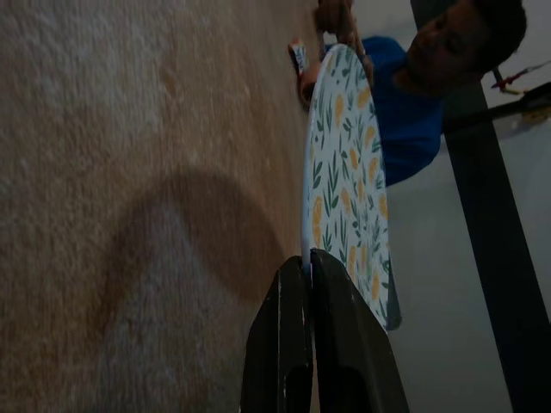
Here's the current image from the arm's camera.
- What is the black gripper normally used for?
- It is used to grasp and hold objects.
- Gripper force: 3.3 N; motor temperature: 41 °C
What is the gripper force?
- 3.3 N
- If I drew a straight line from the surface at (x=235, y=313) to the surface at (x=119, y=237), how long would it be? Tell me briefly.
- roughly 0.082 m
- Is the plate at (x=345, y=172) nearer to the point the photo was taken from than the surface at (x=156, y=391)?
- no
- how far the surface at (x=156, y=391) from the plate at (x=345, y=172)
Answer in a sentence.
- They're about 0.128 m apart.
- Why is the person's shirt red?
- It isn't red; the shirt is blue.
- Figure out the depth difference between the surface at (x=235, y=313) and the closer surface at (x=119, y=237)
Tell me briefly.
- Approximately 0.057 m.
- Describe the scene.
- A dim, tilted view shows a black gripper at a thin, pale object decorated with green leaves and yellow-orange shapes. A brown surface with a shadow on it fills the left side. A person in a blue shirt is at the upper right, near a pale wall or floor with a dark band.
